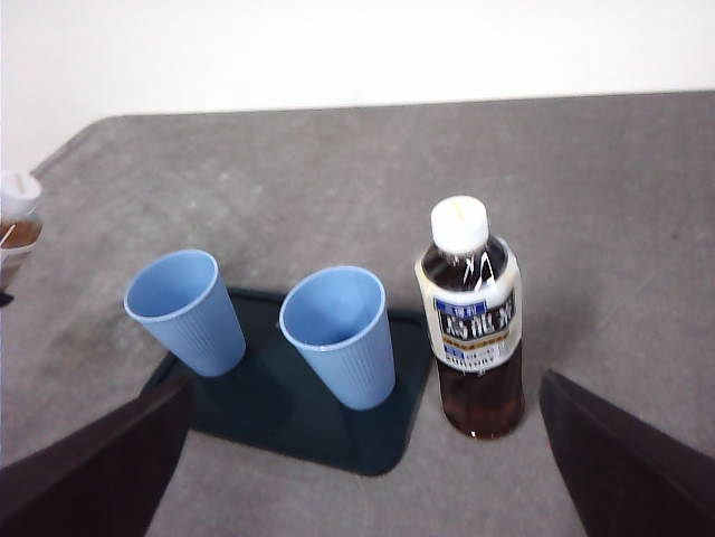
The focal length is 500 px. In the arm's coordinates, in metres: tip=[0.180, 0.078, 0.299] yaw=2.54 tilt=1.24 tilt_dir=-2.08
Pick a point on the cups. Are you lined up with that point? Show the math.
Cups: pixel (189, 310)
Where the gripper would land if lowered straight down: below the image
Offset right in the image ~ -0.192 m
Offset up in the image ~ 0.215 m
Image right, in the arm's axes = (cos(yaw), sin(yaw)) = (cos(2.54), sin(2.54)) = (-0.824, 0.566)
Image up, in the arm's axes = (-sin(yaw), cos(yaw)) = (-0.566, -0.824)
Move = offset right * image right + offset up * image up = -0.192 * (-0.824, 0.566) + 0.215 * (-0.566, -0.824) = (0.037, -0.286) m
Goal = tip + move = (0.180, 0.078) + (0.037, -0.286) = (0.217, -0.208) m
Distance to move = sqrt(0.037**2 + (-0.286)**2) = 0.288 m
Lined up (within 0.02 m)? 0.288 >= 0.02, so no
